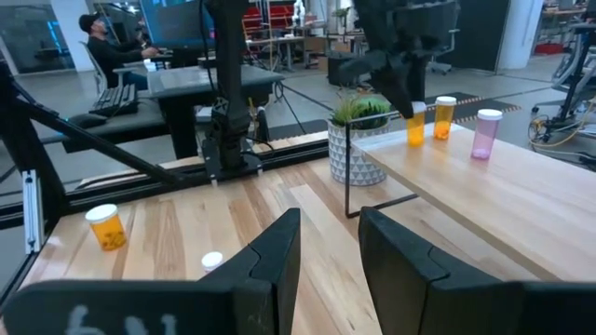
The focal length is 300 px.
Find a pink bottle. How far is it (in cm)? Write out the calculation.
Location: (489, 115)
Opposite edges: (483, 159), (491, 110)
Span in the image = sqrt((491 - 483)**2 + (159 - 110)**2) = 50 px
True span ~ 6.6 cm
Depth = focal length * true span / span in the image = 300 * 6.6 / 50 = 39.6 cm
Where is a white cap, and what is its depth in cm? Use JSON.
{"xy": [104, 212], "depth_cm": 49.5}
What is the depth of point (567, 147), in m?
2.795
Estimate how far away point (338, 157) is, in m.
0.642
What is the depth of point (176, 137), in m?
1.020
